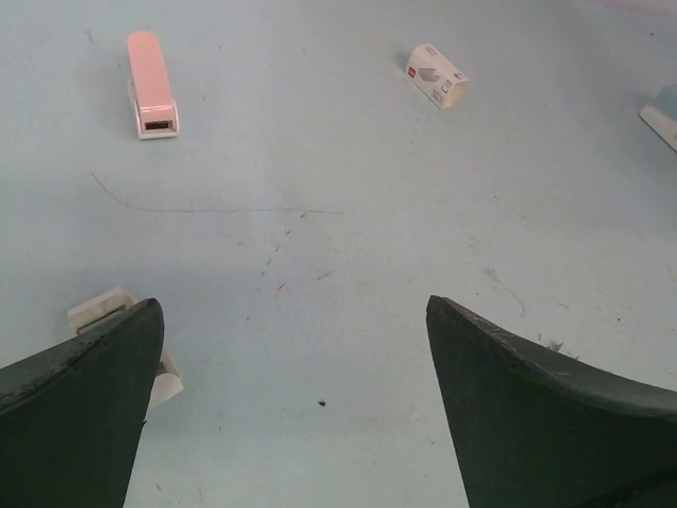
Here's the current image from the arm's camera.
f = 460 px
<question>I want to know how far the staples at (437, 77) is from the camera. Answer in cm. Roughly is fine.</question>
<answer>roughly 40 cm</answer>
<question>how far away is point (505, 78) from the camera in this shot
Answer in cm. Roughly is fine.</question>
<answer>roughly 47 cm</answer>
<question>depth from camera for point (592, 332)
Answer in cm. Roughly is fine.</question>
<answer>roughly 33 cm</answer>
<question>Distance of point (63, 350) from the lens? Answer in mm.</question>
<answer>roughly 95 mm</answer>
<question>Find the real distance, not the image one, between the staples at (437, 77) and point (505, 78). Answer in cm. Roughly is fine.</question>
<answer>roughly 11 cm</answer>
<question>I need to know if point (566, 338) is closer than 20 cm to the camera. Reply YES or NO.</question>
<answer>NO</answer>
